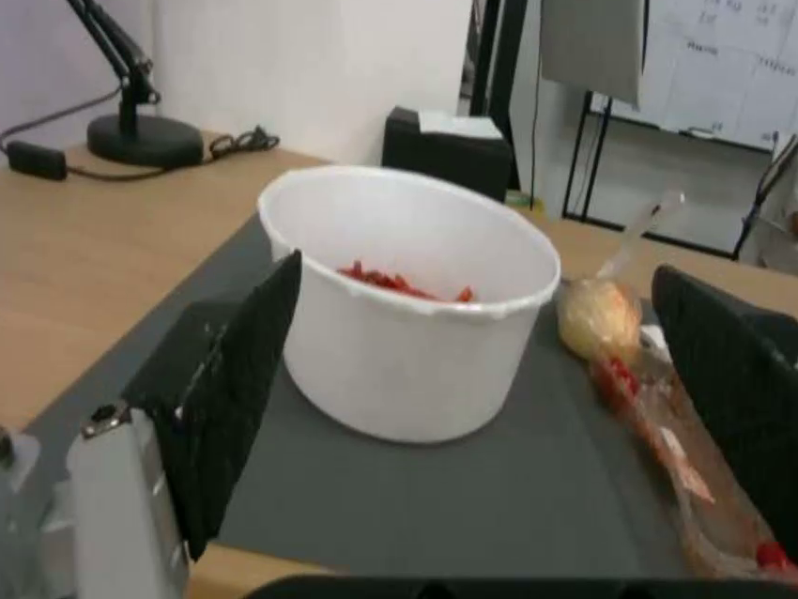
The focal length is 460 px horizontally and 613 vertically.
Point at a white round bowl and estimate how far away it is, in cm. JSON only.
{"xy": [398, 366], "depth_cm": 28.5}
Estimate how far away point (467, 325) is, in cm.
27.7
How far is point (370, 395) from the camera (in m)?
0.30
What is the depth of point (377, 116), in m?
0.88
